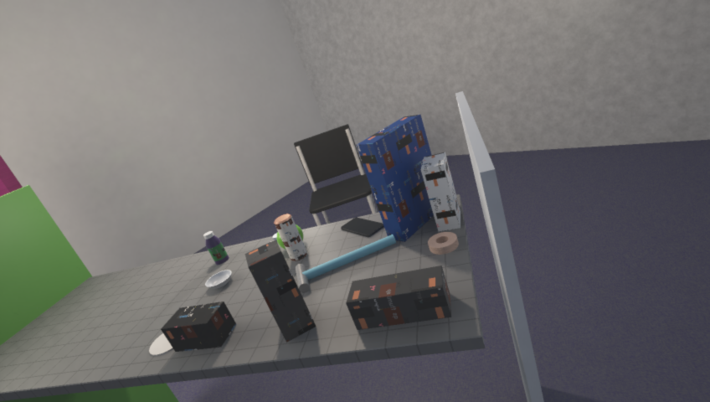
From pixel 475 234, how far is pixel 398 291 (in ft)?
6.336

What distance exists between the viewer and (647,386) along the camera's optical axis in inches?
51.84

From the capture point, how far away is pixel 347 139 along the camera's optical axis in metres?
2.815

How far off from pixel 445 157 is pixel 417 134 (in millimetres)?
108

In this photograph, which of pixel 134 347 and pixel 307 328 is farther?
pixel 134 347

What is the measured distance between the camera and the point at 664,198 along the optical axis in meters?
2.218

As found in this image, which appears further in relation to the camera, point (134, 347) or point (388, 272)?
point (134, 347)

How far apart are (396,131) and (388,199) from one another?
0.174m

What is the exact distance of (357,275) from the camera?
3.144 feet

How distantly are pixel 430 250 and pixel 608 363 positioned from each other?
3.340 feet

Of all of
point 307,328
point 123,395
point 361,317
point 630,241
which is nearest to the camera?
point 361,317

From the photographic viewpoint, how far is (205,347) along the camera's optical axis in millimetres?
888

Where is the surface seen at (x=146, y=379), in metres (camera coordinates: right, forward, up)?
(-0.473, 0.879, -0.405)

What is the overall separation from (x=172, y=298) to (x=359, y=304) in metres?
0.722

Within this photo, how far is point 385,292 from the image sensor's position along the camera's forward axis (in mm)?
740

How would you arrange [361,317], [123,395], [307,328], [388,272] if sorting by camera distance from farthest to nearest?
[123,395] > [388,272] > [307,328] > [361,317]

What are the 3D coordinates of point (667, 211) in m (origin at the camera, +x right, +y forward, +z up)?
(1.694, 2.103, -0.057)

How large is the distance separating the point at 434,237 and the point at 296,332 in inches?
15.76

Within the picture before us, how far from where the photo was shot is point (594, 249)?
2.024m

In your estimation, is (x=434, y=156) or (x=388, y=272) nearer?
(x=388, y=272)

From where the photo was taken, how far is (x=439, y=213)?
1000mm

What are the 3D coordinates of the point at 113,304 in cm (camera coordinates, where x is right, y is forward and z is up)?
(-80.6, 129.5, -34.5)

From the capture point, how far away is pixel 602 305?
1683mm
